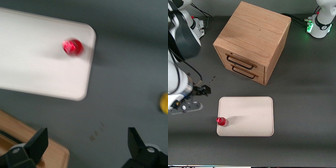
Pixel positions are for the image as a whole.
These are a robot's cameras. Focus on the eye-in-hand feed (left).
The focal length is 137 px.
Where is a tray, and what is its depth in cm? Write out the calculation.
Pixel: (22, 58)
Endpoints: (26, 92), (39, 15)
Apparent size = sqrt((39 - 26)**2 + (92 - 15)**2) = 78 px
True size ~ 27.6 cm
Distance from the camera = focal length * true size / apparent size = 137 * 27.6 / 78 = 48.5 cm
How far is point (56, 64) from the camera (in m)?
0.489
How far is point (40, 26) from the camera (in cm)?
46.0
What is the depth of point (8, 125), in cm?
47.4
